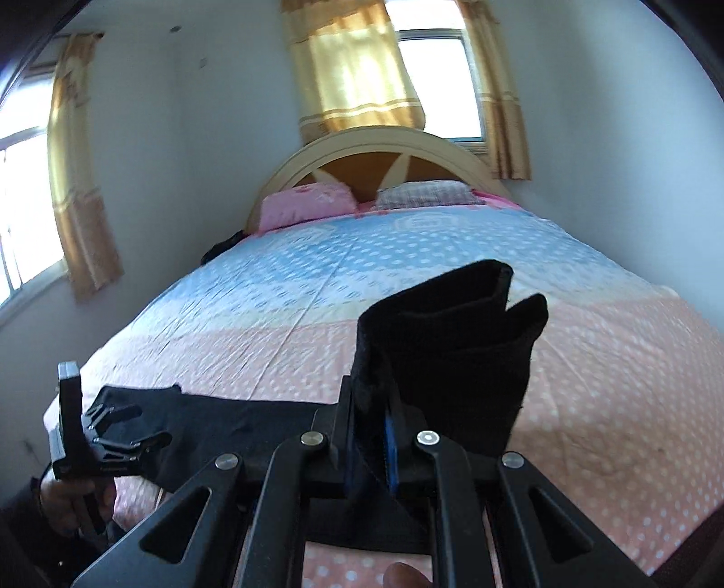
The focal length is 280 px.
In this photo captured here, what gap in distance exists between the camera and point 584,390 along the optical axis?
0.791 feet

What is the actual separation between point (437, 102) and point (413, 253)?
155.9 cm

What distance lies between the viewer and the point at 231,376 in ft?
1.371

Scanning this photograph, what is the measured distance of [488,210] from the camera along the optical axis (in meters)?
1.201

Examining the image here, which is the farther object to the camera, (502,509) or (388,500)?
(388,500)

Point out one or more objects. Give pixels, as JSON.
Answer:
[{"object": "pants", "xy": [452, 343]}]

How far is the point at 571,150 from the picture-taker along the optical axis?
1354mm

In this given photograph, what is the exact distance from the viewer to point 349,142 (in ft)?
5.312

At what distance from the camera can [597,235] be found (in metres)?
1.362

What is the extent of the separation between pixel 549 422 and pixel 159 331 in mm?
868

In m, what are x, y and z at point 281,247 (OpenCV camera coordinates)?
(-0.351, -0.270, 1.120)

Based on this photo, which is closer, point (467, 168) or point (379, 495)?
point (379, 495)

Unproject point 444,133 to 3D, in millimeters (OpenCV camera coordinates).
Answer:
(569, -1276, 1634)

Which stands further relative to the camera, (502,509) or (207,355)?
(207,355)

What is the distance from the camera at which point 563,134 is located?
1.316m

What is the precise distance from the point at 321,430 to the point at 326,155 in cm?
196.2

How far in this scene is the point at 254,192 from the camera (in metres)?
1.915

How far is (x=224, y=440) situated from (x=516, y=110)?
2.156 metres
